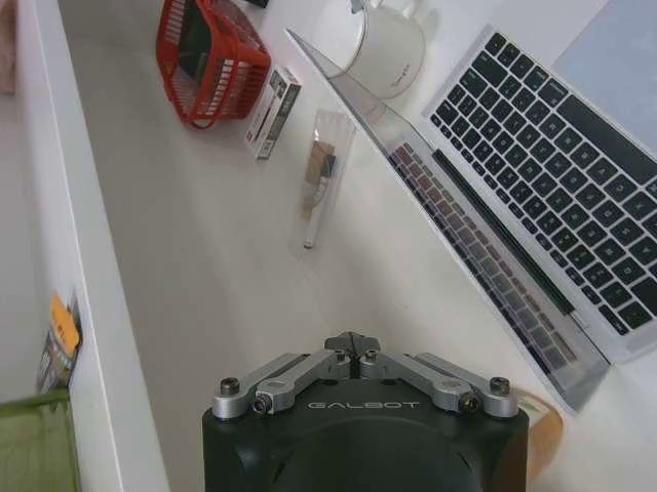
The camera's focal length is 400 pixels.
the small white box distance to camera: 55.5 cm
